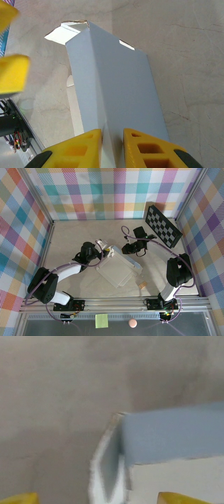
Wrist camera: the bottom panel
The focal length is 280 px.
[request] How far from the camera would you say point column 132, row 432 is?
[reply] 5 in.
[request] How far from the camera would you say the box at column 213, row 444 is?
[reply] 5 in.
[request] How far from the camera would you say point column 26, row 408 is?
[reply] 13 in.
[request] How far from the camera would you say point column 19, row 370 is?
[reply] 15 in.
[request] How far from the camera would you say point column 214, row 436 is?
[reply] 5 in.
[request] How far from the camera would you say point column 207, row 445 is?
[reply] 5 in.
